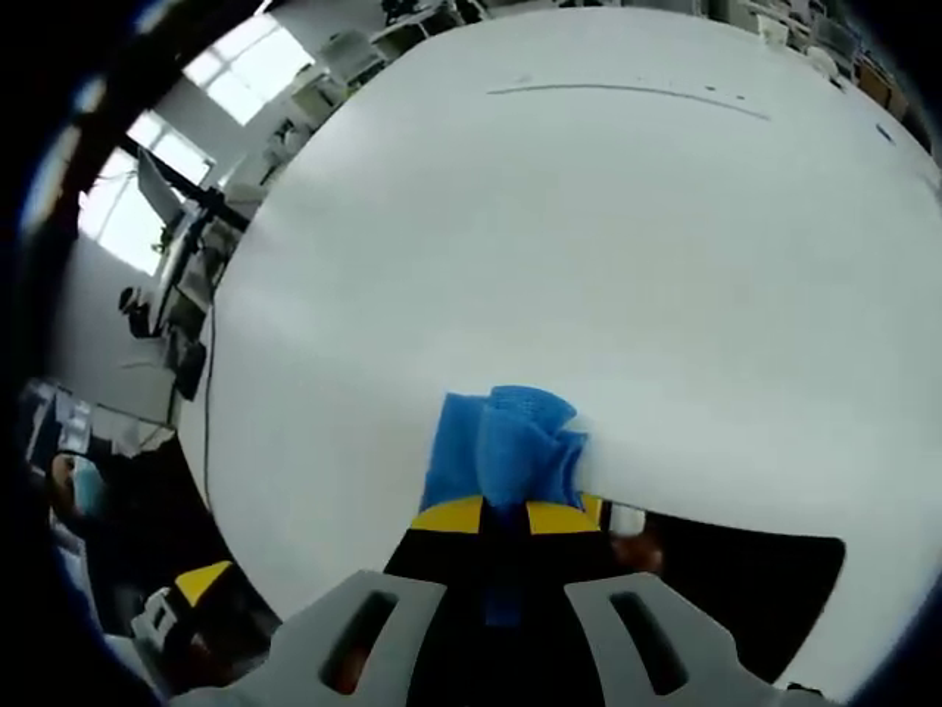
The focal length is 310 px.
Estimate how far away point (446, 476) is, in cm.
11.9
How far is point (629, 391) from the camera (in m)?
0.131
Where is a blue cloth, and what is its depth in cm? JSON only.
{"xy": [505, 449], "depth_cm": 10.5}
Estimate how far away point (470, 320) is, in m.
0.170
